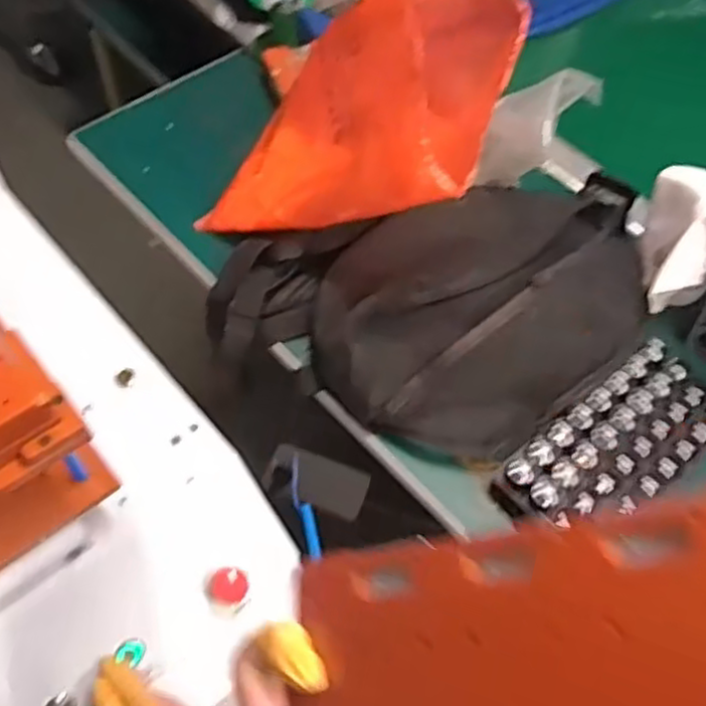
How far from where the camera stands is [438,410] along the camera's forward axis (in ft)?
1.93

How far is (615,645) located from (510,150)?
492 millimetres

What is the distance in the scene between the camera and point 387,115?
551mm

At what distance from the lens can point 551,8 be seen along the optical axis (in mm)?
1076

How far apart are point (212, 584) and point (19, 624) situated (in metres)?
0.14

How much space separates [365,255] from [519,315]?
0.458 feet

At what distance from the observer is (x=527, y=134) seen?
0.65m

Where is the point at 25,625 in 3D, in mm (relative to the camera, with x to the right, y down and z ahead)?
(-237, 198, 525)

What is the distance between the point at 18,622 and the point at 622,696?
433 millimetres

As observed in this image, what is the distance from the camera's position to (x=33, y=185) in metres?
1.45

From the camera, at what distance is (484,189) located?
26.55 inches

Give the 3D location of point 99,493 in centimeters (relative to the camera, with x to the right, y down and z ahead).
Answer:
(-18.1, 10.1, 52.3)

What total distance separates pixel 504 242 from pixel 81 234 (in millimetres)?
1048

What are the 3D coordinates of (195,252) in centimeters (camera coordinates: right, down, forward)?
(-15.1, -9.5, 71.4)

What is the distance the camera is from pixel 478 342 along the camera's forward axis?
0.61 m

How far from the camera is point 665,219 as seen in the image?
0.62m

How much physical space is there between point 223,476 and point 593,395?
0.991 ft

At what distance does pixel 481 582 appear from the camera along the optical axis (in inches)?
12.12
